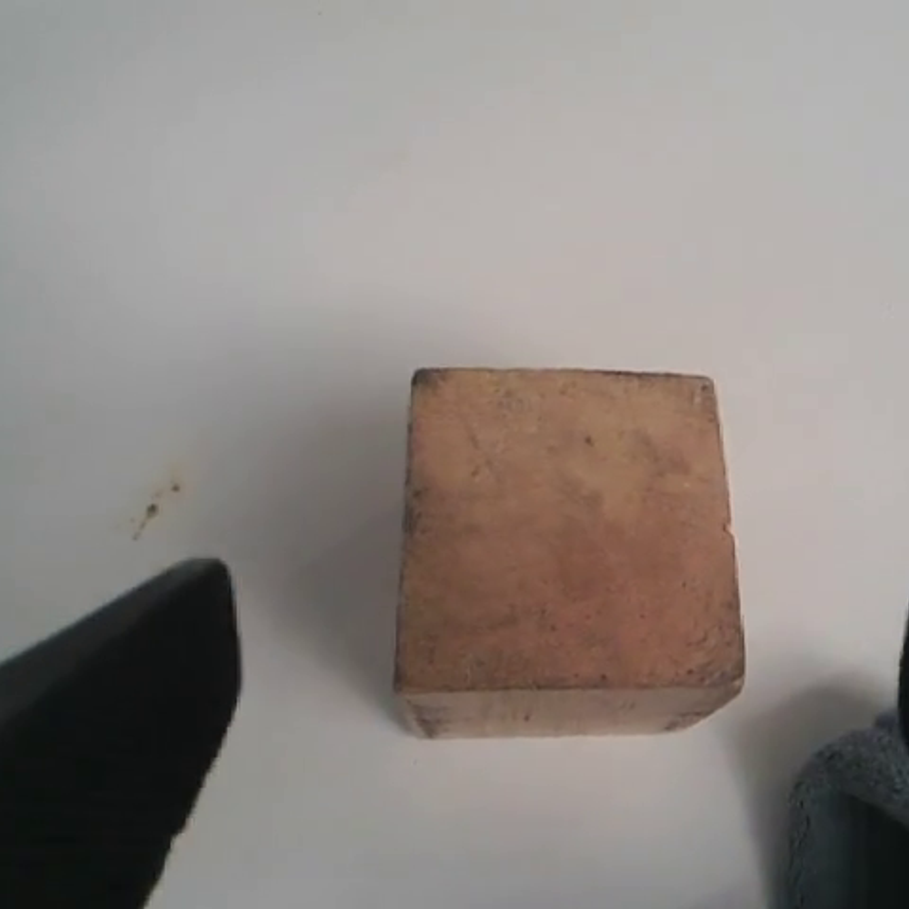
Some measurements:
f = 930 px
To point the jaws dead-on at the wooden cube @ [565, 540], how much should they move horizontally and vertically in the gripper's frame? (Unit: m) right by 0.001 metres, down by 0.030 metres
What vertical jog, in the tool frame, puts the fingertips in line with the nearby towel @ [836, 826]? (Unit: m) down by 0.116 metres
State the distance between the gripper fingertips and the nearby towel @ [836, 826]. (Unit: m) about 0.168 metres
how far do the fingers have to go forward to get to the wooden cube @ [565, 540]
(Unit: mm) about 94 millimetres
